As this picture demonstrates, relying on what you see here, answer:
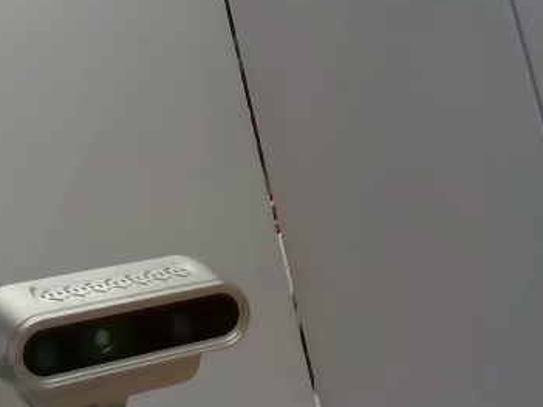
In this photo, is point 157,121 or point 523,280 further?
point 157,121

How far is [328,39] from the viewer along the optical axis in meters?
0.886

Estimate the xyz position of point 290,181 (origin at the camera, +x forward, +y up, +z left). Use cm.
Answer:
(98.6, 2.3, -1.9)

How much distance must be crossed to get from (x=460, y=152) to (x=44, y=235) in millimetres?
413

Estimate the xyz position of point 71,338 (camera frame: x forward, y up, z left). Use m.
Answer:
(0.266, -0.039, 0.058)

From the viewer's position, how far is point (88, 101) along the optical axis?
3.173ft

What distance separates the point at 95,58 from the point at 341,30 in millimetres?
272

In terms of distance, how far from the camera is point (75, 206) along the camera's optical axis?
3.065 feet

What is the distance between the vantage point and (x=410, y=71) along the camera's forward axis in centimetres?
78.7

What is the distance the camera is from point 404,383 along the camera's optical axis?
33.47 inches

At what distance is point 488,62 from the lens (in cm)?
70.6

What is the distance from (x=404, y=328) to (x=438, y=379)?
57 mm

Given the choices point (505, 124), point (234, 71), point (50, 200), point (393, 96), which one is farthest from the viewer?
point (234, 71)

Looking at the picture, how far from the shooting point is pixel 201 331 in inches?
11.18

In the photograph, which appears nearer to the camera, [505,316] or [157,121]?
[505,316]

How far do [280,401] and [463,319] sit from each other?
0.276 metres

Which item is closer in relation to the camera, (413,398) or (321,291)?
(413,398)

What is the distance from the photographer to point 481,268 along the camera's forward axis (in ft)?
2.426

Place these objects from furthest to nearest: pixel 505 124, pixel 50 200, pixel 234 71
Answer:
pixel 234 71
pixel 50 200
pixel 505 124

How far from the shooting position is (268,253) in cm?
100.9

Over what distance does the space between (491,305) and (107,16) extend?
51.3cm

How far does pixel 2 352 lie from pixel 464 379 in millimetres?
571

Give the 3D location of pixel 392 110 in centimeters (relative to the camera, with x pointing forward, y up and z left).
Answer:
(81.5, 7.9, -10.2)
